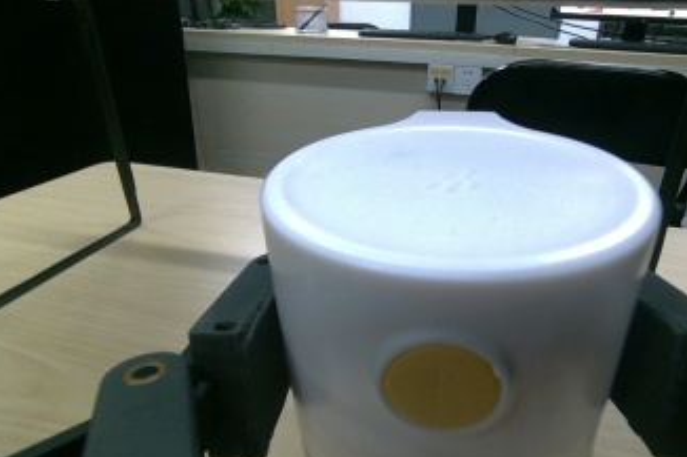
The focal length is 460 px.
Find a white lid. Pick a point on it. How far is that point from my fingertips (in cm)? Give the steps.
Where the fingertips would meet: at (435, 275), depth ≈ 11.2 cm
White lid: at (456, 201), depth ≈ 6.7 cm
Forward = object depth - fingertip depth = 6.7 - 11.2 = -4.5 cm
Right of the fingertips ≈ -0.1 cm
Down from the fingertips ≈ -1.3 cm
Straight-line distance = √(forward² + right² + down²) = √((-4.5)² + (-0.1)² + (-1.3)²) = 4.7 cm
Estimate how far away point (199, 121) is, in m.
1.706
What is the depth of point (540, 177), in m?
0.073
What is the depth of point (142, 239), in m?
0.425
